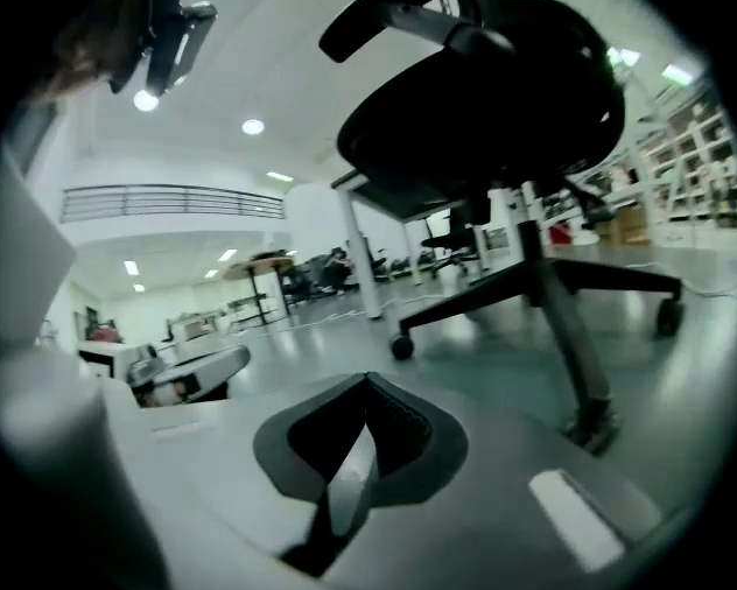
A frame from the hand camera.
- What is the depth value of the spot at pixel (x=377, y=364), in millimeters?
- about 452mm
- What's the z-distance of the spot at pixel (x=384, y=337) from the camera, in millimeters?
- about 641mm
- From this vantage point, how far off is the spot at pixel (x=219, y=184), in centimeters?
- about 351.0cm
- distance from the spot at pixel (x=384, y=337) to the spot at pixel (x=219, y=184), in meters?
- about 5.963m
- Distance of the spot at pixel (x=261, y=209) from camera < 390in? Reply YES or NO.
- YES
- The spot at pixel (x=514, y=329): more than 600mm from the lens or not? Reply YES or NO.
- NO
